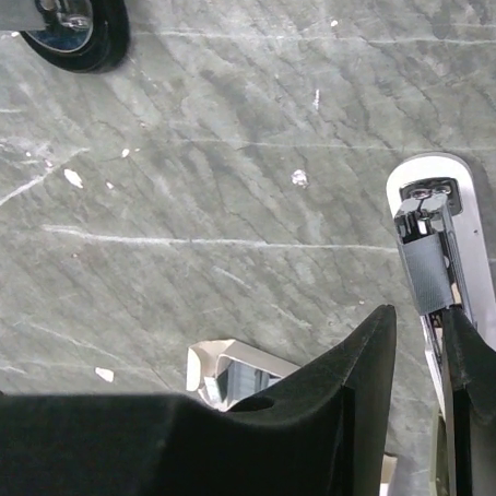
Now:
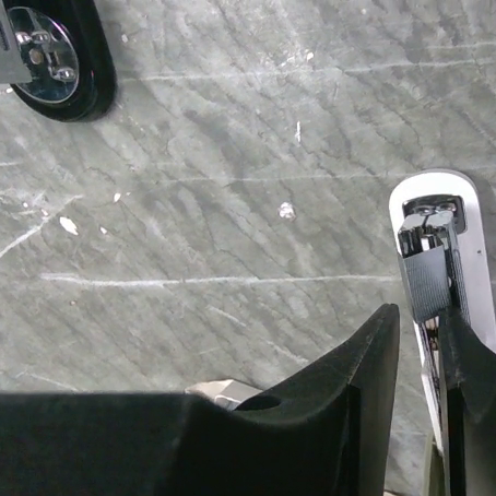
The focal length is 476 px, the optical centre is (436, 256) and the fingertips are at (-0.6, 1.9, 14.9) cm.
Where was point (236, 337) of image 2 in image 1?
[241, 298]
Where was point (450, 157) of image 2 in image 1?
[468, 136]
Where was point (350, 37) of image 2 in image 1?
[376, 7]
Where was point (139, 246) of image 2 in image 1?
[146, 203]
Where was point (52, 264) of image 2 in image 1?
[55, 216]
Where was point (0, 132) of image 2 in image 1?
[3, 77]
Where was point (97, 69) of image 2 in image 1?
[111, 20]
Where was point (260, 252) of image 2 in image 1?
[270, 217]
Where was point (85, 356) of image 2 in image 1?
[86, 309]
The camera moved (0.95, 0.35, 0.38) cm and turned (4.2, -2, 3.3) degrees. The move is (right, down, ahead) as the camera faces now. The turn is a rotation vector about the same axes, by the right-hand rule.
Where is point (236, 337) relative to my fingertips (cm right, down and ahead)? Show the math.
In image 1: (241, 298)
Lens distortion: small
Corrected for the turn = (241, 298) rotated by (-4.2, 2, -3.3) degrees = (262, 343)
Shift in x = 262 - 236 = 26 px
Pixels from centre = 262 - 436 = -174 px
Depth = (focal length × move right - pixels from centre × move ahead) / shift = (476 × 0.95 - (-174) × 0.38) / 26 = (452.2 - (-66.12)) / 26 = 518.32 / 26 = 19.9 cm
Right of the camera = (x - centre x) × depth / focal length = (236 - 436) × 19.9 / 476 = -8.4 cm
Down from the camera = (y - centre y) × depth / focal length = (337 - 256) × 19.9 / 476 = 3.4 cm
From the fingertips = (right, down, depth) - fingertips = (-8.4, 3.4, 19.9) - (-0.6, 1.9, 14.9) = (-7.8, 1.5, 5.0) cm
If I closed now, would that point be between the fingertips? no
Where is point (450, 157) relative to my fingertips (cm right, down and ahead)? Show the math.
In image 1: (468, 136)
Lens distortion: small
Corrected for the turn = (468, 136) rotated by (-4.2, 2, -3.3) degrees = (478, 170)
Shift in x = 478 - 450 = 28 px
Pixels from centre = 478 - 436 = 42 px
Depth = (focal length × move right - pixels from centre × move ahead) / shift = (476 × 0.95 - 42 × 0.38) / 28 = (452.2 - 15.96) / 28 = 436.24 / 28 = 15.6 cm
Right of the camera = (x - centre x) × depth / focal length = (450 - 436) × 15.6 / 476 = 0.5 cm
Down from the camera = (y - centre y) × depth / focal length = (157 - 256) × 15.6 / 476 = -3.2 cm
From the fingertips = (right, down, depth) - fingertips = (0.5, -3.2, 15.6) - (-0.6, 1.9, 14.9) = (1.1, -5.1, 0.7) cm
If I closed now, would that point be between the fingertips? no
